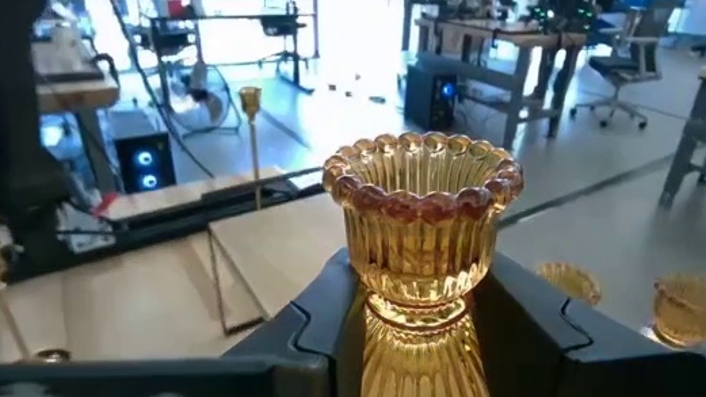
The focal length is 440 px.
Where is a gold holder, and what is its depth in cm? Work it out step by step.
Position in the image: (564, 275)
Edge pixels: (541, 266), (600, 295)
Span in pixels = sqrt((600 - 541)**2 + (295 - 266)**2) = 66 px
True span ~ 3.4 cm
Depth = focal length * true span / span in pixels = 440 * 3.4 / 66 = 22.7 cm
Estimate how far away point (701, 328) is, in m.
0.226
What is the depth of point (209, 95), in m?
3.372
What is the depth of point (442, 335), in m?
0.086
